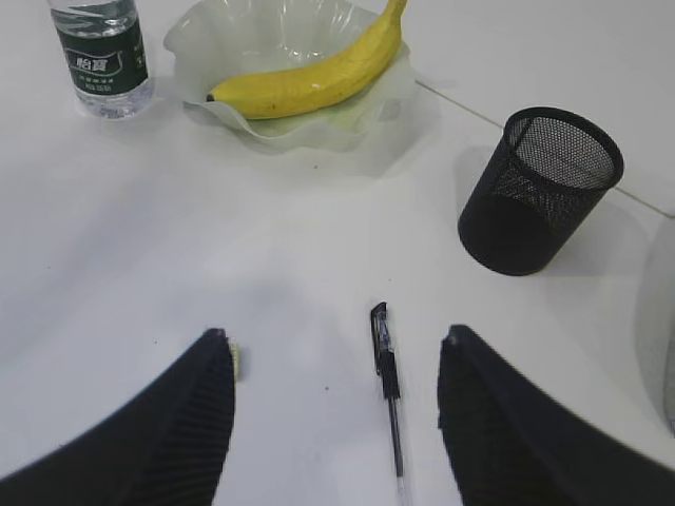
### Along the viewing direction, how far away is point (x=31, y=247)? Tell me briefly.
Looks like 37.1 cm.

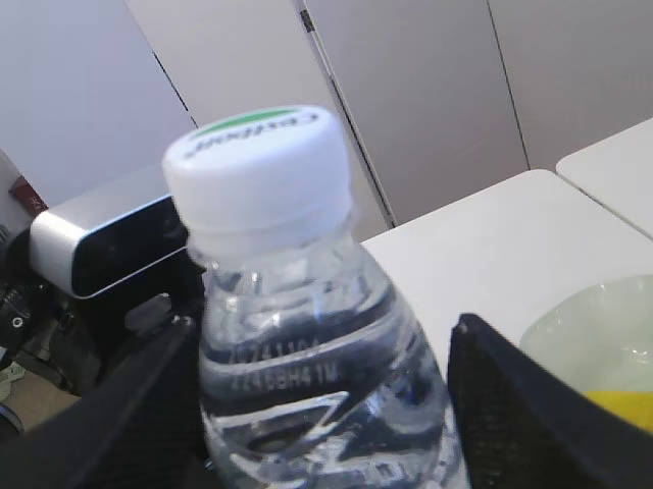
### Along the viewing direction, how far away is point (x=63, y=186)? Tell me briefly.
Looks like 130.4 cm.

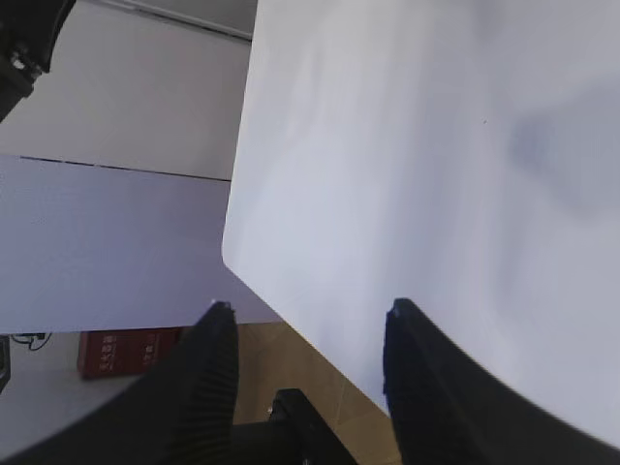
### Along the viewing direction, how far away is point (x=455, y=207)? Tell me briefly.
Looks like 31.6 cm.

